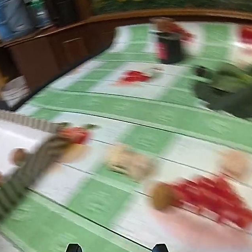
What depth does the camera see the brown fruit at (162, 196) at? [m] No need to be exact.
0.20 m from the camera.
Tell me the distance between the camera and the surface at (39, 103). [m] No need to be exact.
Its depth is about 0.43 m.
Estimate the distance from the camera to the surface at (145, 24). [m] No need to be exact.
Somewhere near 0.58 m.
